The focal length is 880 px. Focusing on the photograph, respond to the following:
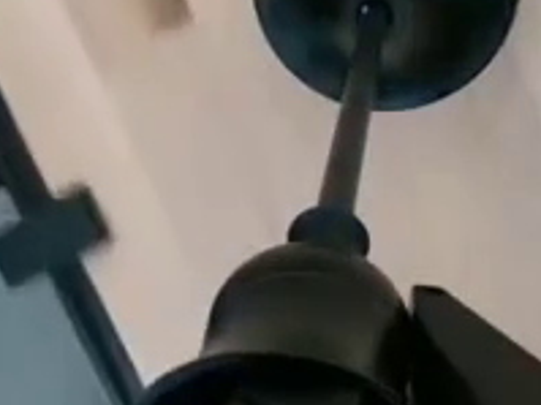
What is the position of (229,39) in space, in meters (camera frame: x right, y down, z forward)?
(-0.014, -0.056, 0.301)

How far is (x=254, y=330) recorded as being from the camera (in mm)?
87

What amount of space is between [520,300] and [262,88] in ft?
0.36

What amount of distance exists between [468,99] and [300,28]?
10.6cm

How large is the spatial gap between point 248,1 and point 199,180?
68mm

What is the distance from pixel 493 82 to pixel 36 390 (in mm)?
1422

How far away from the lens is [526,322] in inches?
11.32

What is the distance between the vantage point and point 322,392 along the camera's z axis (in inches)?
3.01

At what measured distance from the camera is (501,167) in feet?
0.90

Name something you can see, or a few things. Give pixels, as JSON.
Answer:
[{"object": "thin stem", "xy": [343, 142]}]

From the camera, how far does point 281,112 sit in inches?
11.86

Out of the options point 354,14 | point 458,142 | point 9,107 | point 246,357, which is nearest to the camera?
point 246,357

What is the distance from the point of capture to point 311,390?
0.253ft

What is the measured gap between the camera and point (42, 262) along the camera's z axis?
13.85 inches

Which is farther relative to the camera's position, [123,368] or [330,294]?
[123,368]

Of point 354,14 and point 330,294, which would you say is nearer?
point 330,294

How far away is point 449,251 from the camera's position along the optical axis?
29.1 centimetres

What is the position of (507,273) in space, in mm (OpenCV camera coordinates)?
(77, 23, 285)
